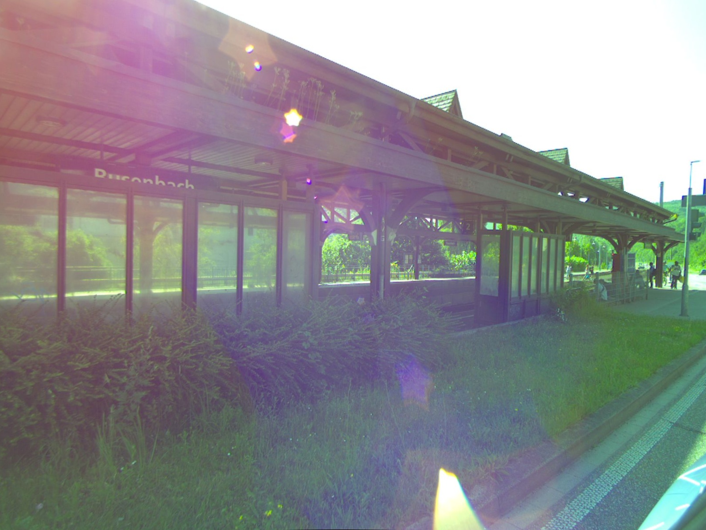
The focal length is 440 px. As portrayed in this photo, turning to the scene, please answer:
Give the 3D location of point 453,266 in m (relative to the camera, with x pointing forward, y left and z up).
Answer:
(43.76, -9.94, -0.17)

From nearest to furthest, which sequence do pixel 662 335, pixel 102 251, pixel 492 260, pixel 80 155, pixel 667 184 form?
pixel 102 251
pixel 80 155
pixel 662 335
pixel 492 260
pixel 667 184

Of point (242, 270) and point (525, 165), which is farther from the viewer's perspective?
point (525, 165)

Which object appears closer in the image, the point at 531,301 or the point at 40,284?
the point at 531,301

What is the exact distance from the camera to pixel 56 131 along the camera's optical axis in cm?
480

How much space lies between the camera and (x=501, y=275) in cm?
1079

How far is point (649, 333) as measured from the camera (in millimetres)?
8548

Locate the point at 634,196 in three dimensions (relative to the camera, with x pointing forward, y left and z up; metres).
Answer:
(22.17, -14.04, 3.30)

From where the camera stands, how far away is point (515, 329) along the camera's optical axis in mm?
8728

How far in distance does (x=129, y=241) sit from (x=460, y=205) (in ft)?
31.0

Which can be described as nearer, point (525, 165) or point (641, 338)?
point (641, 338)

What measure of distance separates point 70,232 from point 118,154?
2.30m

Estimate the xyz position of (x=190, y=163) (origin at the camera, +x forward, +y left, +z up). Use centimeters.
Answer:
(650, 244, 147)

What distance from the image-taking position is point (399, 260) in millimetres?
39654

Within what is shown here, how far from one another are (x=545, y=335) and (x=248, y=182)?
626 cm

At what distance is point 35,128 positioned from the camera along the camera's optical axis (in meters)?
4.71

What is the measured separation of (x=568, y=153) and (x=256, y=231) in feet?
64.8

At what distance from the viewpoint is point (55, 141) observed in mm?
5264

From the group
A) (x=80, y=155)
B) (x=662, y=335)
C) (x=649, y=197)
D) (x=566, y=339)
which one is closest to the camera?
(x=80, y=155)

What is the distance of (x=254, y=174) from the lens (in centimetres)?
737

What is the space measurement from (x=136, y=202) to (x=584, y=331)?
807 cm

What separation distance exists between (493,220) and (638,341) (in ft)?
27.9

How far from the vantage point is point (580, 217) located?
14898 mm
